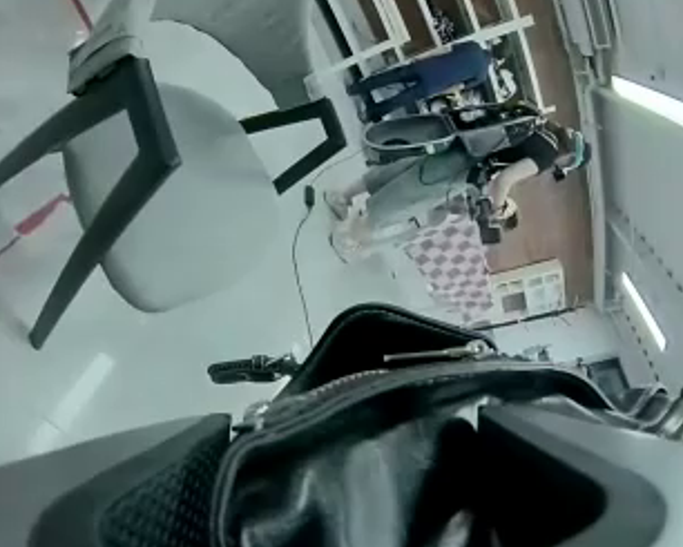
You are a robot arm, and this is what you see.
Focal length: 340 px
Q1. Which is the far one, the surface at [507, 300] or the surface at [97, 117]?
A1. surface at [507, 300]

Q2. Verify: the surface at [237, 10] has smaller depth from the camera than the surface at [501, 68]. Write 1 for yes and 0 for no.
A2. 1

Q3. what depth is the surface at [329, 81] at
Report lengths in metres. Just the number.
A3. 2.64

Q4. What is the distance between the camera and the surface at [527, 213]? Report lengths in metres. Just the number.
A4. 4.40

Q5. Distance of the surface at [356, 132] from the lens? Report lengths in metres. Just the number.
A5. 2.95

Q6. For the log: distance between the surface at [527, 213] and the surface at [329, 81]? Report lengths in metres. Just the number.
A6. 3.39

